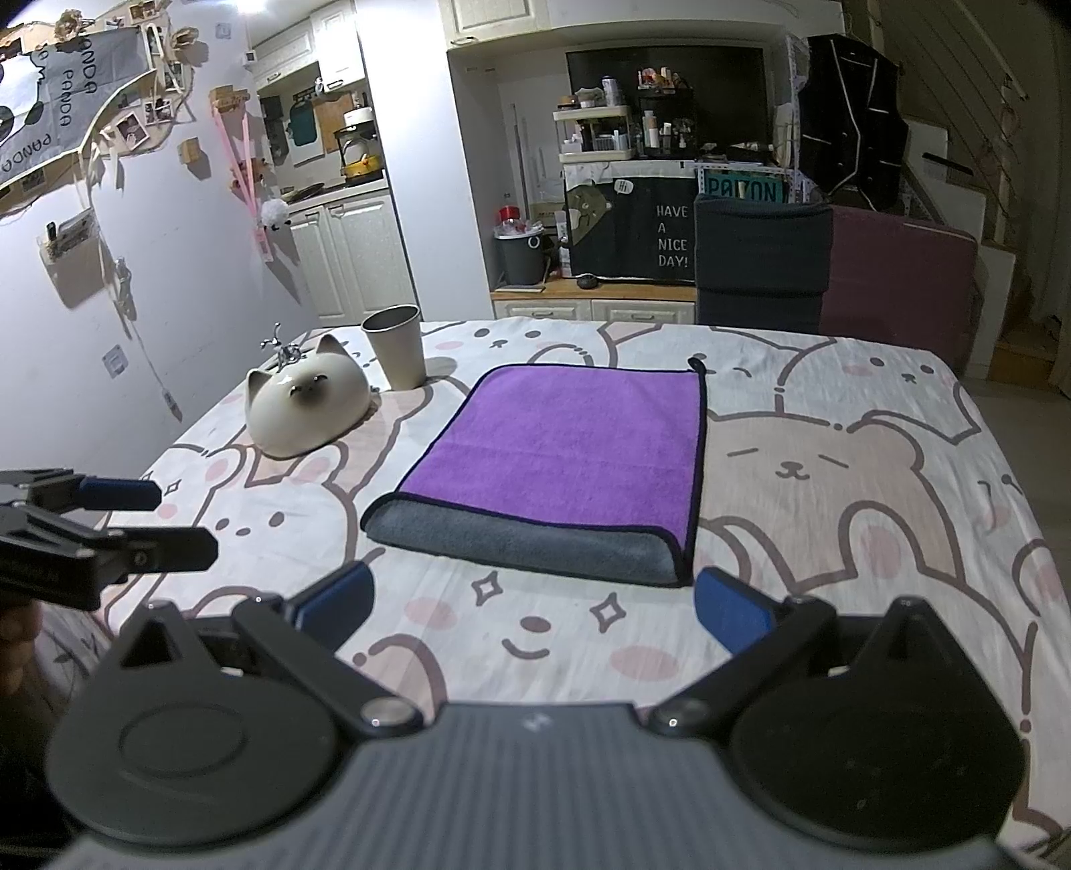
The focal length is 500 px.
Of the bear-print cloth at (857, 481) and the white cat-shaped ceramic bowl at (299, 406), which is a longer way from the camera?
the white cat-shaped ceramic bowl
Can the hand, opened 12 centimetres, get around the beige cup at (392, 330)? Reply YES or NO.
YES
